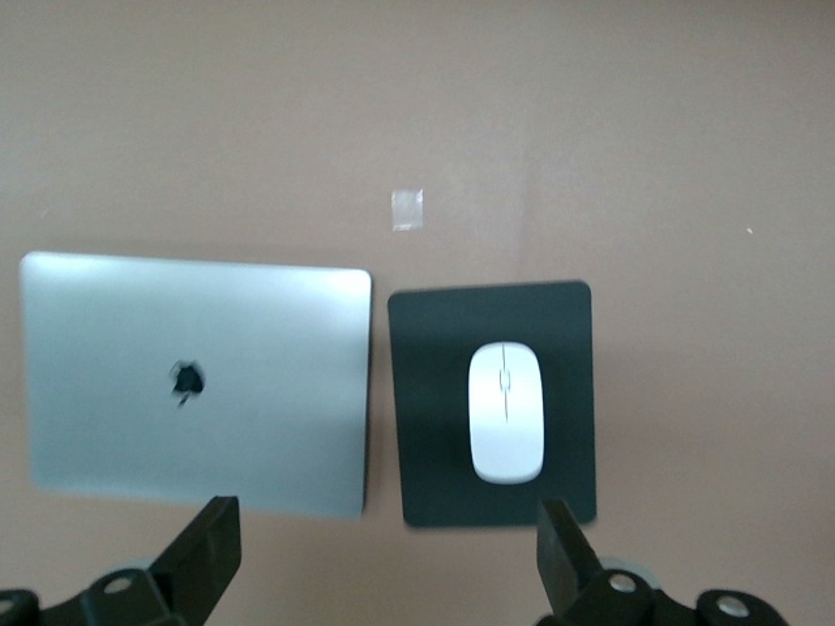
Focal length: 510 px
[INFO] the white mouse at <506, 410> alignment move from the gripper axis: 0.079 meters right; 0.033 meters down
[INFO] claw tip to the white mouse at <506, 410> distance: 0.258 meters
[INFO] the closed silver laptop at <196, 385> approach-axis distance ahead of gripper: 0.261 meters
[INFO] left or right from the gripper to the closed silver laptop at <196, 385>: left
